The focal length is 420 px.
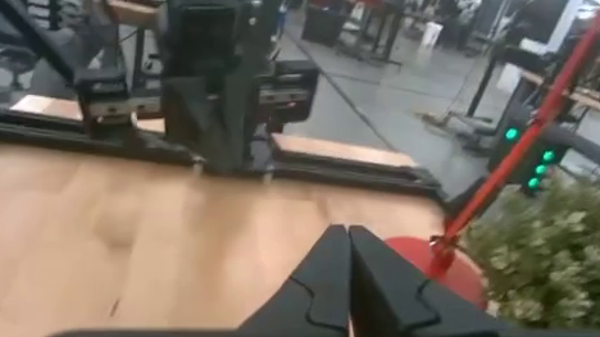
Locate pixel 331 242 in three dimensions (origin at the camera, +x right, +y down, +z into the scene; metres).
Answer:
(0.007, 0.016, 0.091)

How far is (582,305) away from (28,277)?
0.45 m

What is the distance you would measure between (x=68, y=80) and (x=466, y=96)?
412.3 cm

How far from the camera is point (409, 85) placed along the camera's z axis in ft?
14.52

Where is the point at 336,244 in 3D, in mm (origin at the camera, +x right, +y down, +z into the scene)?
(8, 17, 90)

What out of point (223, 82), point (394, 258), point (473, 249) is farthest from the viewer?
point (473, 249)

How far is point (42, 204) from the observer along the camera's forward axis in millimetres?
469

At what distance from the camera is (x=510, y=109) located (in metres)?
3.51

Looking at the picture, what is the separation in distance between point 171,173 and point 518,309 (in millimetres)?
463

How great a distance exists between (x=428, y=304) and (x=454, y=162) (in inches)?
133.60

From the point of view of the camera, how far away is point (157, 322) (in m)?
0.36

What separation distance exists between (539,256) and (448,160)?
3084 millimetres

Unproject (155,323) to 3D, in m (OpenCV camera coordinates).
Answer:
(-0.127, 0.136, 0.364)

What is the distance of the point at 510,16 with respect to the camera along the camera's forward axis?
3652 millimetres

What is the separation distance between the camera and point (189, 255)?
452 mm

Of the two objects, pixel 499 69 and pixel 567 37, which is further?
pixel 499 69

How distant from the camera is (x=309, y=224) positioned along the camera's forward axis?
564mm

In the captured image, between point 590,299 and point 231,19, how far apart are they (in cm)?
33.8

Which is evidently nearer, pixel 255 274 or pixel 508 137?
pixel 255 274

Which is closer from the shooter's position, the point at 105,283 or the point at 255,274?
the point at 105,283

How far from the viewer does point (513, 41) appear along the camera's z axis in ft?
11.81

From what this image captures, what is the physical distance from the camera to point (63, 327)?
339mm

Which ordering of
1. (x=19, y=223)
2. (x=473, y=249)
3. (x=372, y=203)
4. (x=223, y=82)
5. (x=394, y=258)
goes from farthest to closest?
(x=372, y=203)
(x=19, y=223)
(x=473, y=249)
(x=223, y=82)
(x=394, y=258)
